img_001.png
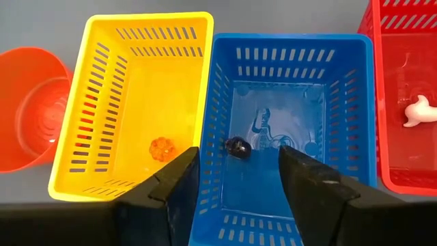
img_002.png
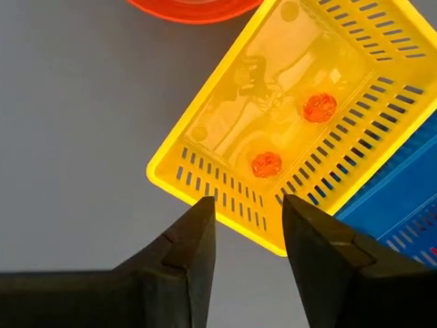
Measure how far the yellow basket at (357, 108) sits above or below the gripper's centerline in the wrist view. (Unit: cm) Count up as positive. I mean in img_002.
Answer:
2.0
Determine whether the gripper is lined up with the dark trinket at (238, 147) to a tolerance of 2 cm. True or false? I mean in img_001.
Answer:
False.
